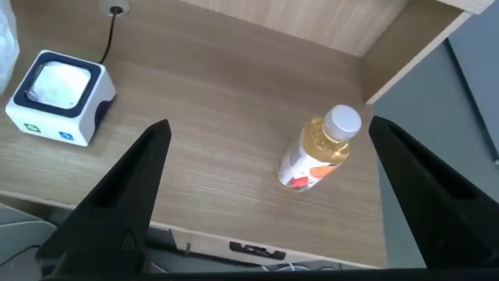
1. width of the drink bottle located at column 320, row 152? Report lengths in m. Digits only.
0.065
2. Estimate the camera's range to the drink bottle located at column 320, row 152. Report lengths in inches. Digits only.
12.6
